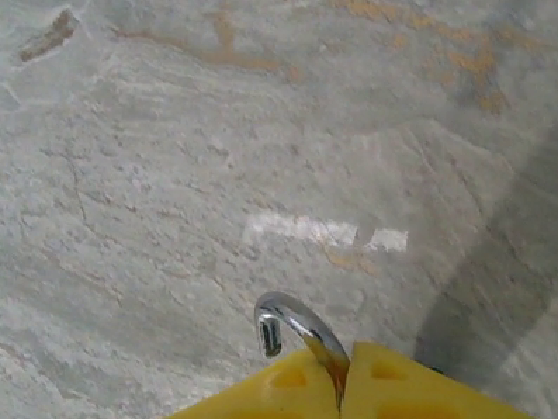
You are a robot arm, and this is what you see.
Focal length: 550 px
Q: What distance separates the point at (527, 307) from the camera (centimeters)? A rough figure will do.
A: Around 10 centimeters.
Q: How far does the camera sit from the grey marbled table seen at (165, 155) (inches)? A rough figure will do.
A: Around 5 inches.
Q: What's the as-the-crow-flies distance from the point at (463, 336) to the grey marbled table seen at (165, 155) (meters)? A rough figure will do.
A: Around 0.08 meters.
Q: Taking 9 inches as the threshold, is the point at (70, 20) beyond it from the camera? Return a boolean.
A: False
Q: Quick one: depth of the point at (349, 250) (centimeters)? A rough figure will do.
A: Around 11 centimeters.
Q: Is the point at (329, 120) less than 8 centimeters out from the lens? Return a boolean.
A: False
